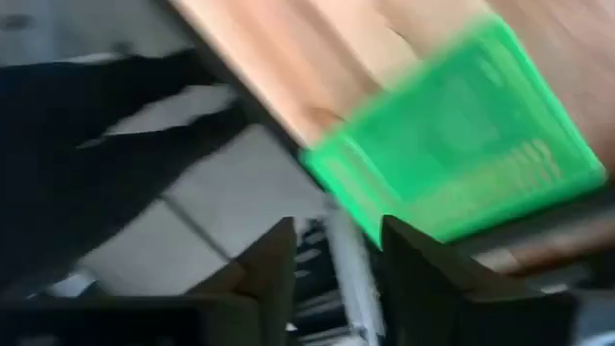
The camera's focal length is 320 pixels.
- Tell me how far into the scene the spot at [371, 138] sits, measured from the camera.
- Roughly 272 millimetres.
- Tell me the distance between the spot at [142, 252] and the green basket at [461, 165].
- Roughly 1908 millimetres.
- I want to know how far the green basket at [461, 165] is from the camera.
- Roughly 257 millimetres.
- Depth-wise, the spot at [138, 290] or the spot at [589, 151]: which comes first?
- The spot at [589, 151].
- 490 millimetres — is the spot at [83, 28] closer than that to the camera?
- No.
